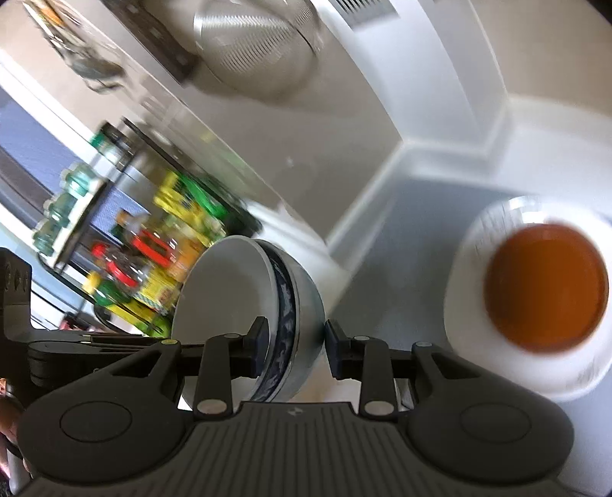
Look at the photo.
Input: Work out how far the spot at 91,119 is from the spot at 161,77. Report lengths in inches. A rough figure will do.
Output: 19 inches.
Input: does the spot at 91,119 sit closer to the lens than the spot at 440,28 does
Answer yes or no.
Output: No.
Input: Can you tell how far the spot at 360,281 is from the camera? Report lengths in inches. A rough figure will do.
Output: 15 inches.
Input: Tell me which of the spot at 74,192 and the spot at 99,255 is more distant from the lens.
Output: The spot at 99,255.
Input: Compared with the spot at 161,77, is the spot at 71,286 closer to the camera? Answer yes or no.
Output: No.
